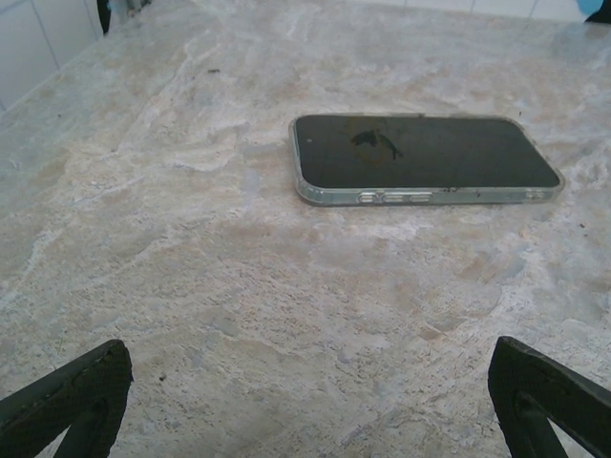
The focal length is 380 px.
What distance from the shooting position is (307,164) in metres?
0.201

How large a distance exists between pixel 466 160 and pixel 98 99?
250 millimetres

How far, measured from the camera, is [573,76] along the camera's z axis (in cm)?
32.3

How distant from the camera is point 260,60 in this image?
1.045 feet

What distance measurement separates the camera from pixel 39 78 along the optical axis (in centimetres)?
33.2

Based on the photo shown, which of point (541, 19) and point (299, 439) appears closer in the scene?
point (299, 439)

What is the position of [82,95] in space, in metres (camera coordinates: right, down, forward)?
(-0.160, -0.098, 0.268)

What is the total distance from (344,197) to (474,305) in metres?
0.079

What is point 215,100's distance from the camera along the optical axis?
269 millimetres

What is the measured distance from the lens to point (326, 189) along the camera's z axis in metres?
0.189

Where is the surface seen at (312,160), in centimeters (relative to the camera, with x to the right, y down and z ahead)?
(0.4, -3.8, 20.4)

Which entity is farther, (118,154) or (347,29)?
(347,29)

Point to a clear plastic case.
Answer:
(382,197)

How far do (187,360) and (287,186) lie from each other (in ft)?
0.348

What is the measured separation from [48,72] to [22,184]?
0.683ft

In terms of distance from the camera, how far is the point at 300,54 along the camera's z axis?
330 millimetres

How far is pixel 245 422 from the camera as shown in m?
0.125

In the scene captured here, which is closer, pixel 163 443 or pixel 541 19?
pixel 163 443
